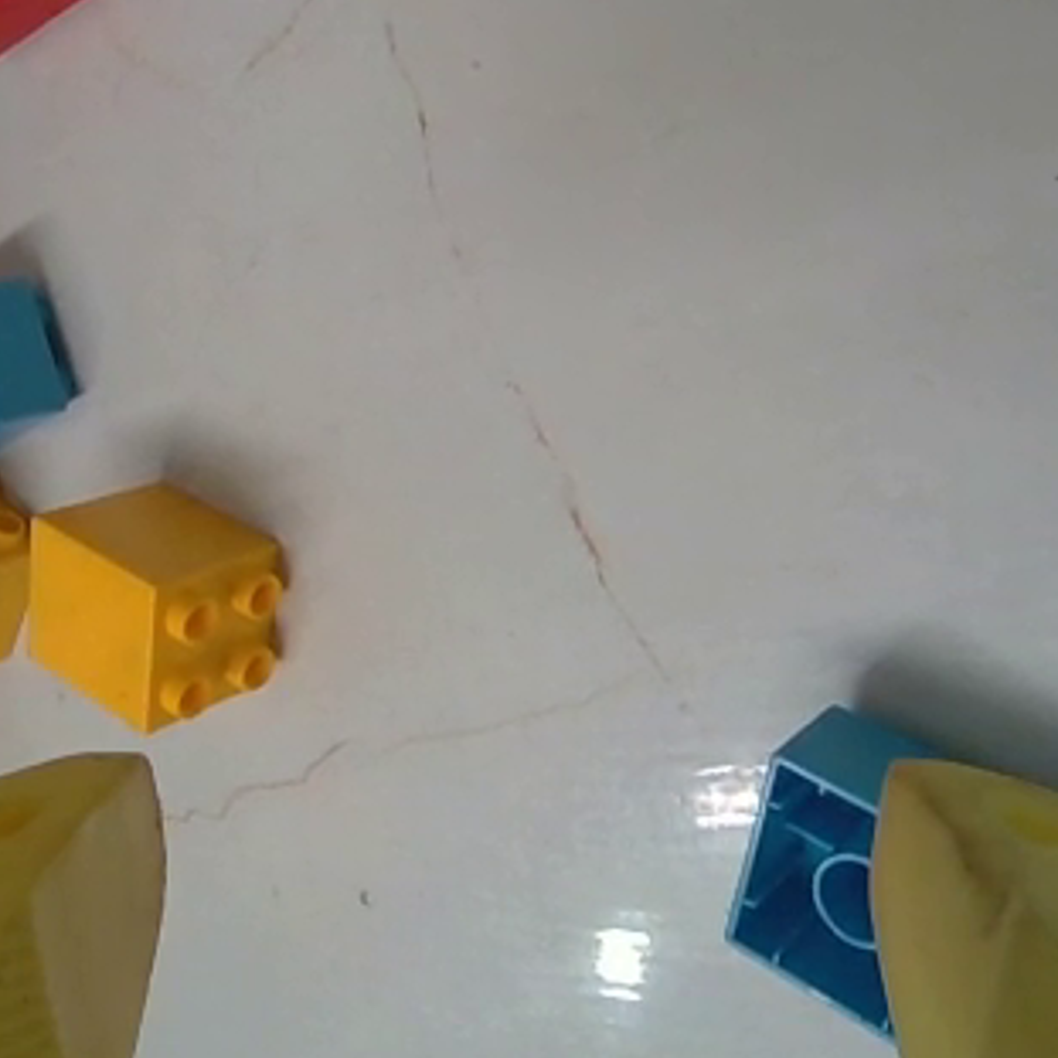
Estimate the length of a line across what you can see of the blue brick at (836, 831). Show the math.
Physical span ~ 3.7 cm
Edges: (806, 989), (860, 712)
Apparent span = sqrt((860 - 806)**2 + (989 - 712)**2) = 282 px
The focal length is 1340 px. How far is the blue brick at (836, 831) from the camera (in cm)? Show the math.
Distance from the camera = focal length * physical span / apparent span = 1340 * 3.7 / 282 = 17.6 cm
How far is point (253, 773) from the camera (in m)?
0.28
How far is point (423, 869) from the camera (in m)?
0.25
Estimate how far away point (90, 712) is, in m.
0.32
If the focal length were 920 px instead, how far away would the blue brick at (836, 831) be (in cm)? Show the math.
Distance from the camera = focal length * physical span / apparent span = 920 * 3.7 / 282 = 12.1 cm
